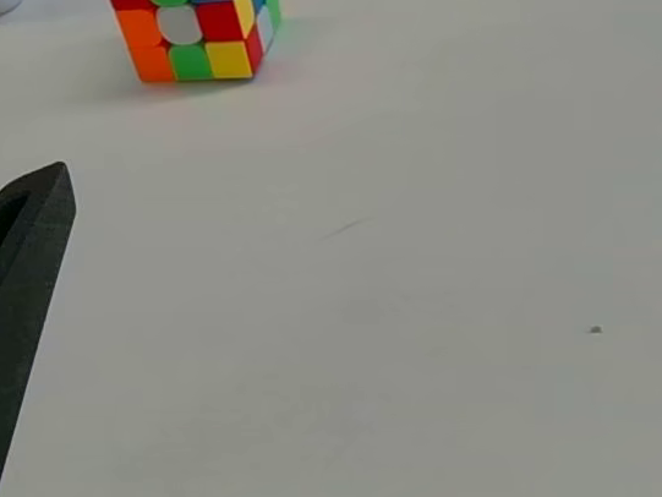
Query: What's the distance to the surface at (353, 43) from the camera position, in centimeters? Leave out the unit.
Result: 43.8
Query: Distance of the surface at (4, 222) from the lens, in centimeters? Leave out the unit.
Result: 11.4
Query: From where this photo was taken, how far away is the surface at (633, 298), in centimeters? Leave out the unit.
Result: 28.9
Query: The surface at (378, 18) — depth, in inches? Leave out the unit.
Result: 17.8
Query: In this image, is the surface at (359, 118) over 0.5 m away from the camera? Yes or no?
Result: No
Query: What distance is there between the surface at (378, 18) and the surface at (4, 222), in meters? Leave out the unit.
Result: 0.369
